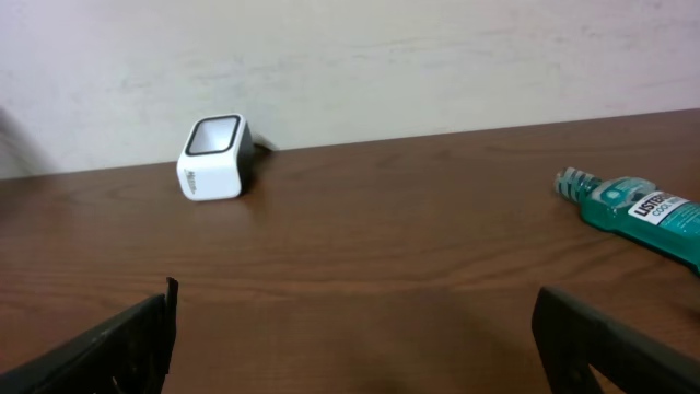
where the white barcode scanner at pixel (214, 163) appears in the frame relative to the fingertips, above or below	above
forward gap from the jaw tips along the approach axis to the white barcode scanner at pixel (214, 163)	14.8 in
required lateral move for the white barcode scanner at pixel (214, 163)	left
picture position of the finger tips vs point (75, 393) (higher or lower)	higher
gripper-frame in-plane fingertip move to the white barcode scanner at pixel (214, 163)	left 7.0 in, down 3.4 in
